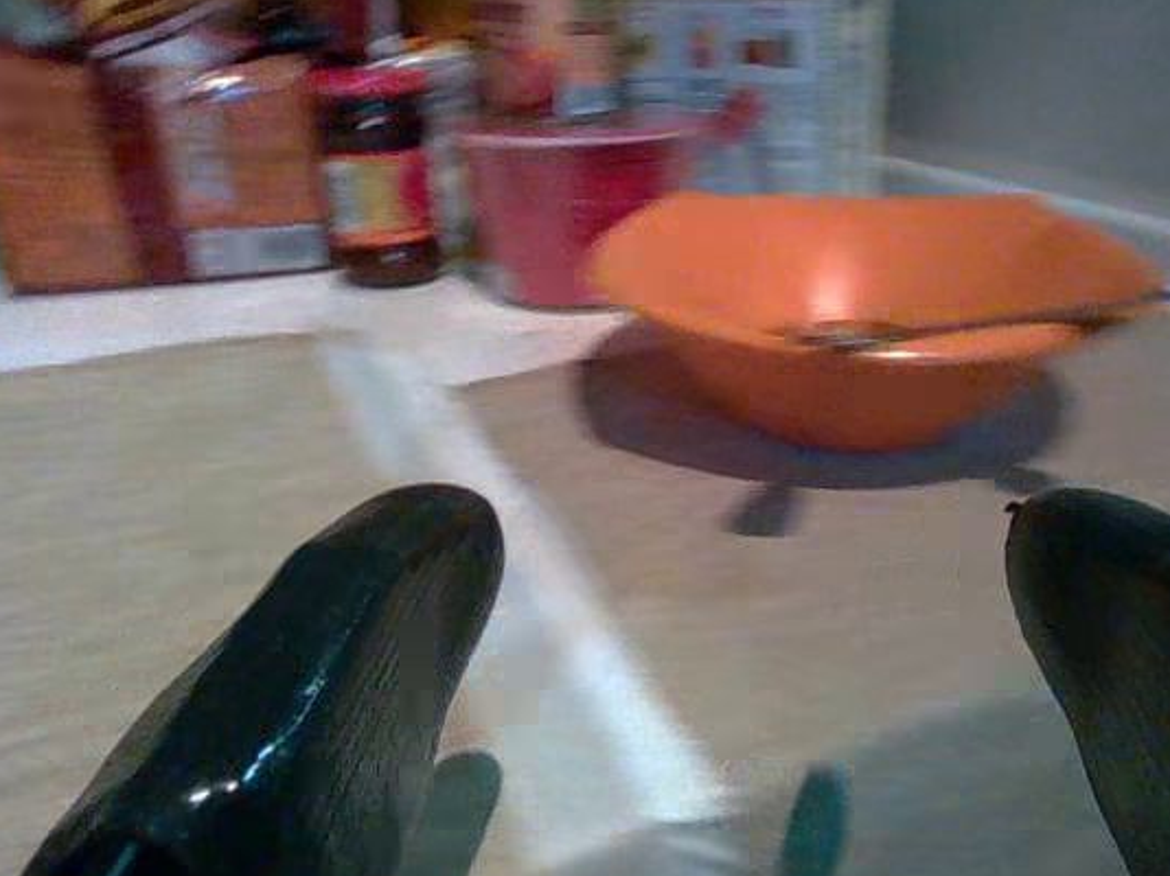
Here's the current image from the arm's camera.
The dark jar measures 2.1 in across.
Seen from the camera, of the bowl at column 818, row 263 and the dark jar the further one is the dark jar.
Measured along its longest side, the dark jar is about 4.4 in.
